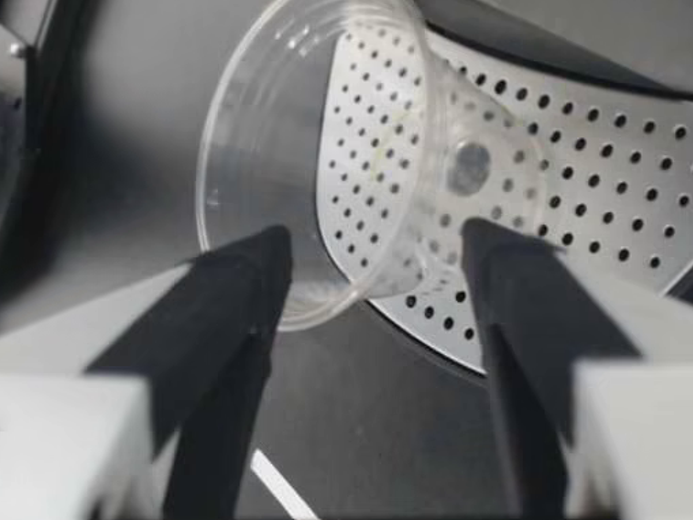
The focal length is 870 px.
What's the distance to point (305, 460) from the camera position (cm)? Looks like 35.1 centimeters.
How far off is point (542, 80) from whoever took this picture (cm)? About 26.2 centimeters from the camera.
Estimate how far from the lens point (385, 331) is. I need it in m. I'd say 0.331 meters.
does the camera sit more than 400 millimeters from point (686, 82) No.
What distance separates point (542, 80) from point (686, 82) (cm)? Just about 5.6 centimeters.
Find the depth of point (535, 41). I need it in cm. It's roughly 25.3 centimeters from the lens.
